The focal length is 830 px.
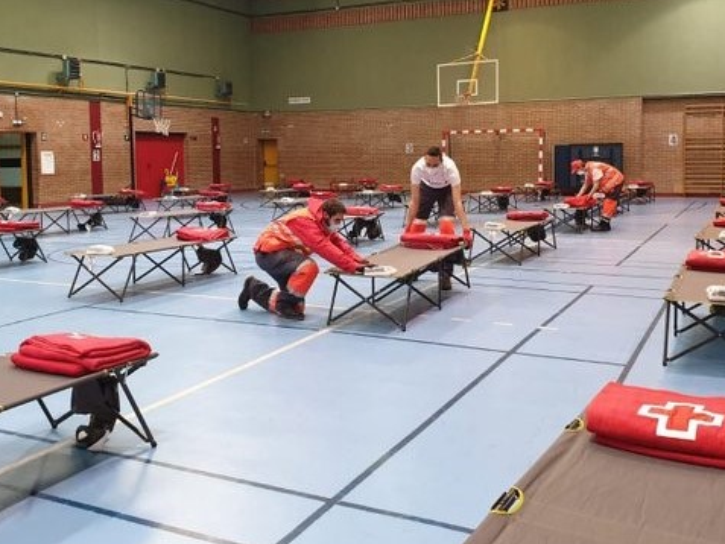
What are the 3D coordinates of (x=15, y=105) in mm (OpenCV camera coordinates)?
(-9664, -4641, 23119)

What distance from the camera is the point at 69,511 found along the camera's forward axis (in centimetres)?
387

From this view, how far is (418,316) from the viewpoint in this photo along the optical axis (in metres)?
8.24

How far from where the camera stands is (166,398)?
18.5 feet

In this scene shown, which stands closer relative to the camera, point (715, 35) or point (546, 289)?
point (546, 289)

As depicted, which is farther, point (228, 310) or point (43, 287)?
point (43, 287)

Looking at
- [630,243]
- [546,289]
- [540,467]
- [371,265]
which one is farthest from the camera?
[630,243]

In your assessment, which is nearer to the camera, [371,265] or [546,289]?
[371,265]

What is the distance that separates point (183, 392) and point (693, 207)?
19.8 meters

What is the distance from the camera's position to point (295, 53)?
31793 millimetres

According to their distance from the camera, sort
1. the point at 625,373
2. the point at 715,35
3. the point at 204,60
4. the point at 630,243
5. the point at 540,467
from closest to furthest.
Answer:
the point at 540,467
the point at 625,373
the point at 630,243
the point at 715,35
the point at 204,60

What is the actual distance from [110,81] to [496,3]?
1288cm

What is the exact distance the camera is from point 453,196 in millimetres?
10448

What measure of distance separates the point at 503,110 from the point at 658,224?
11.7 meters

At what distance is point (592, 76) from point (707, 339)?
72.7ft

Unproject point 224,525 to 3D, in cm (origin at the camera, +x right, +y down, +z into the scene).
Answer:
(-62, 113, 371)

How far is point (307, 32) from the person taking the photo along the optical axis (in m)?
31.5

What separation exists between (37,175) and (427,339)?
64.8 feet

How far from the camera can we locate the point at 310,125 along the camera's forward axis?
105 feet

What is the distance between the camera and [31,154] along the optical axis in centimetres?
2399

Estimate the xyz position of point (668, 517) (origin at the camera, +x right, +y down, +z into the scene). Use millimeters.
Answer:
(959, 771, 2621)

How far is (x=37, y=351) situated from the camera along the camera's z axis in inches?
172

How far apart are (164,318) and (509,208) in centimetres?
1590
